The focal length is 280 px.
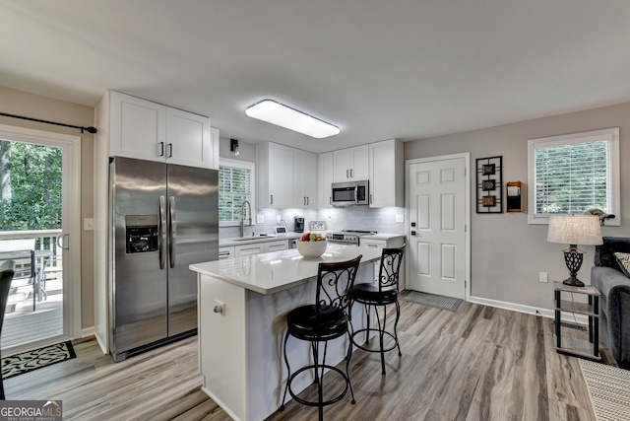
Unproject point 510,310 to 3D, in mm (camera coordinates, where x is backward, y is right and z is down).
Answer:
(-3613, 2540, 1292)

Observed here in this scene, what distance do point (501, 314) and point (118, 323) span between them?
4.23 metres

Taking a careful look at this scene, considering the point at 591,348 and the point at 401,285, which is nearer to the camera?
the point at 591,348

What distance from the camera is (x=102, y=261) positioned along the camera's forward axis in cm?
273

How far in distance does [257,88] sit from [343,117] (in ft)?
3.87

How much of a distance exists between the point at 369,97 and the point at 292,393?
2618 mm

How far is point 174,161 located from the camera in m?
2.96

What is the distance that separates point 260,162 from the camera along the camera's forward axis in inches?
182

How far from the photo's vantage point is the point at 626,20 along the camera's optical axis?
1.69m

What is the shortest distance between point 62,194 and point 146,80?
1.56 meters

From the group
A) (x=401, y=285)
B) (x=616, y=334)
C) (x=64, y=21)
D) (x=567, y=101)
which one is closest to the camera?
(x=64, y=21)

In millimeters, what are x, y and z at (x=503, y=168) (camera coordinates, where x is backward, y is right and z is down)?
(-3666, 2486, -558)

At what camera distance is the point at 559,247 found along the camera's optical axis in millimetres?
3311

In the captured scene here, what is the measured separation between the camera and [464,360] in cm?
244

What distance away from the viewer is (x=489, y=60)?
2.13 meters

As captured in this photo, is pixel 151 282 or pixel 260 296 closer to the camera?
pixel 260 296

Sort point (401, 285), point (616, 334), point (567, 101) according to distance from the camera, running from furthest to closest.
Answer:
point (401, 285) > point (567, 101) > point (616, 334)

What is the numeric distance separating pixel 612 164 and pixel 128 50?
471 centimetres

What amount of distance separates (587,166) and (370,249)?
8.89ft

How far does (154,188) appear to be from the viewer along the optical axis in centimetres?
271

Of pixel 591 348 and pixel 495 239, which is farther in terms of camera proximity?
pixel 495 239

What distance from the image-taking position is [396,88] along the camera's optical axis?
259 centimetres

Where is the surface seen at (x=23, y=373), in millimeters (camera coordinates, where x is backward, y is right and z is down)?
(-2271, -2385, 1327)
